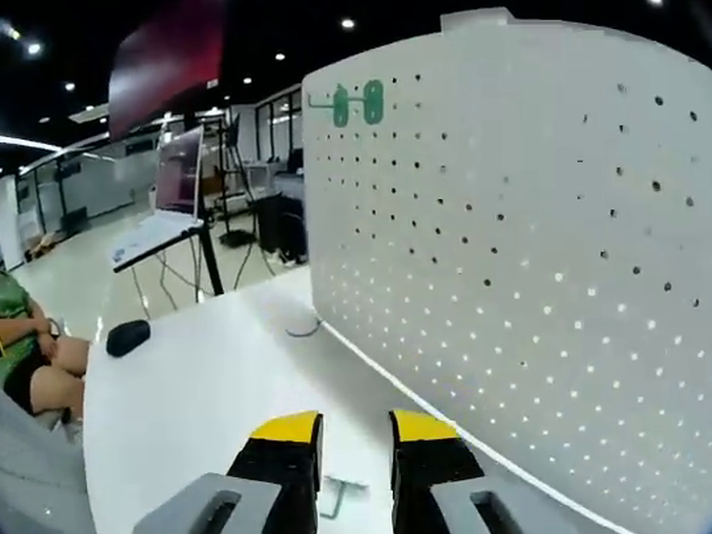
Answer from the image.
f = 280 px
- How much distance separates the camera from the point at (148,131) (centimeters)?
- Roughly 415.1 cm
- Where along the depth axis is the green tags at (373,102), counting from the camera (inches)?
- Roughly 9.0 in
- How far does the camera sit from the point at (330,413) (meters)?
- Roughly 0.287 m
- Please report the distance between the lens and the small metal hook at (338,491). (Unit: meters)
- Roughly 0.198 m
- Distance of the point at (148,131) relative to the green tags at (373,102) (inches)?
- Roughly 256.2 in
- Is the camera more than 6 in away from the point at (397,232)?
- Yes
